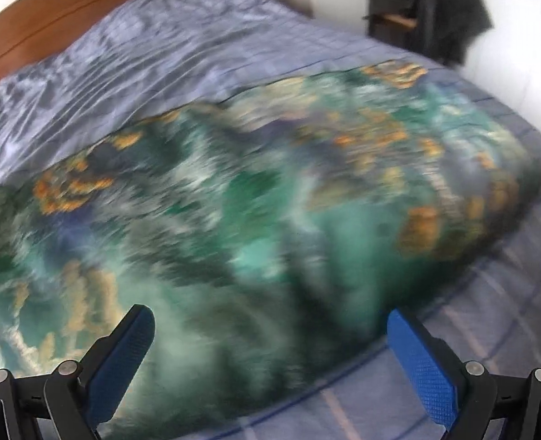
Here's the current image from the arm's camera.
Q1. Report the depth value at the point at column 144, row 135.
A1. The camera is 22.1 centimeters from the point at column 144, row 135.

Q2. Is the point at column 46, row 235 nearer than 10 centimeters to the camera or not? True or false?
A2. False

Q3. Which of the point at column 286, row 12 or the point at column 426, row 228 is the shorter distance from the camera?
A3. The point at column 426, row 228 is closer.

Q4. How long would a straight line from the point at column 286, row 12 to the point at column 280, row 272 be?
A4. Just about 112.2 centimeters.

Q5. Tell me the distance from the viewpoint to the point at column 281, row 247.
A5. 13.1 centimeters from the camera.

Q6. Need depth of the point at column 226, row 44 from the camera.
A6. Roughly 60.2 centimeters from the viewpoint.

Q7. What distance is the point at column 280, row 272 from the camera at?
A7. The camera is 12.7 centimeters from the point at column 280, row 272.

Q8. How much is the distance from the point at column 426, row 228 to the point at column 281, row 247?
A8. It's about 7.7 centimeters.

